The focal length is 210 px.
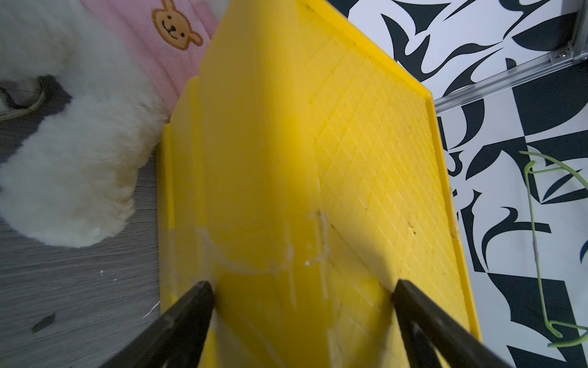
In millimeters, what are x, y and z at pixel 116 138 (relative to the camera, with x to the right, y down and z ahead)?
(-139, -28, 156)

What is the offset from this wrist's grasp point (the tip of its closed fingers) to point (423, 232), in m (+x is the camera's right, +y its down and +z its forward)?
(0.078, -0.018, 0.035)

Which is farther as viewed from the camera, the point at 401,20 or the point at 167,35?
the point at 401,20

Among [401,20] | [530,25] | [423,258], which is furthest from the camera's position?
[530,25]

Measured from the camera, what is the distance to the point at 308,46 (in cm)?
8.9

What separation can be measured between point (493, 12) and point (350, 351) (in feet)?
1.90

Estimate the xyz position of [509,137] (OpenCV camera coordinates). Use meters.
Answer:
(0.570, -0.100, 0.557)

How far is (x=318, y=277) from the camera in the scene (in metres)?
0.06

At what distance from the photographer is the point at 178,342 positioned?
7.6cm

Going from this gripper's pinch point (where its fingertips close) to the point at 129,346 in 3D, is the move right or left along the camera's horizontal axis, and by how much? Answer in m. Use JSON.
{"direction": "left", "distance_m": 0.052}

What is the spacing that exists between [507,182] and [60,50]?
84.2cm

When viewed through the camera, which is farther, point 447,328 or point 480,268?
point 480,268

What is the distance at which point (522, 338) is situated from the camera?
521 mm

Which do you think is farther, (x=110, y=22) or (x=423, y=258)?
(x=110, y=22)

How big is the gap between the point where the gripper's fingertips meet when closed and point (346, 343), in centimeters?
3.1

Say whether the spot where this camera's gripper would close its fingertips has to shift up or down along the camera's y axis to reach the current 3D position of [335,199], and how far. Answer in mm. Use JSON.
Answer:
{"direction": "up", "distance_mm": 42}

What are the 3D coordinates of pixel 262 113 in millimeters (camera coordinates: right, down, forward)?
(-13, -21, 72)

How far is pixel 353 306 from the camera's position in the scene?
0.245 ft

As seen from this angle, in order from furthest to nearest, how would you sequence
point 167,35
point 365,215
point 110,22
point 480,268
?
1. point 480,268
2. point 167,35
3. point 110,22
4. point 365,215

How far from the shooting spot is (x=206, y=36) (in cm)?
19.8

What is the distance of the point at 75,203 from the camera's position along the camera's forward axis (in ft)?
0.44

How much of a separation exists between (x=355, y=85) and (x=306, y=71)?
0.04m

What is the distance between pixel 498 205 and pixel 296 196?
747 millimetres

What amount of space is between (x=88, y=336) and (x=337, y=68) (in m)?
0.27

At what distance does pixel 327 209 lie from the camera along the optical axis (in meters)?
0.08

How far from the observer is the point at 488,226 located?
1.899 ft

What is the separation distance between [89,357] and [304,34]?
0.916 ft
